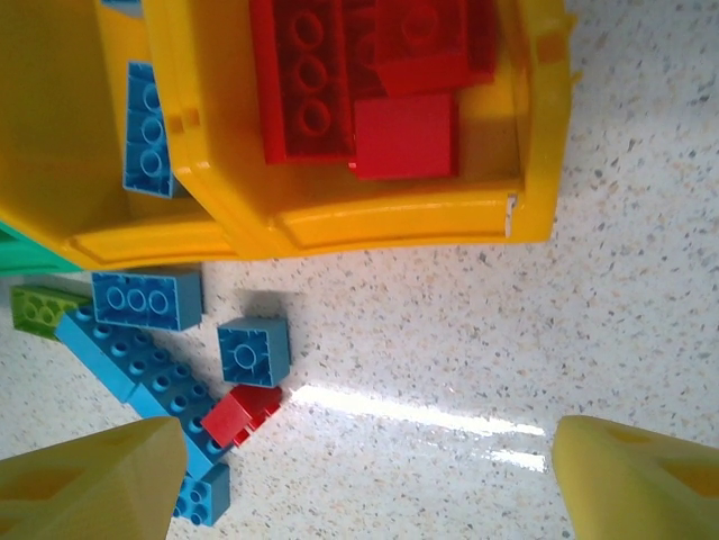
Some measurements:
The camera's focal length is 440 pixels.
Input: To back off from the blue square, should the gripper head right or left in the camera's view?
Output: right
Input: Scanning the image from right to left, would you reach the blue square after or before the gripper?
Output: after
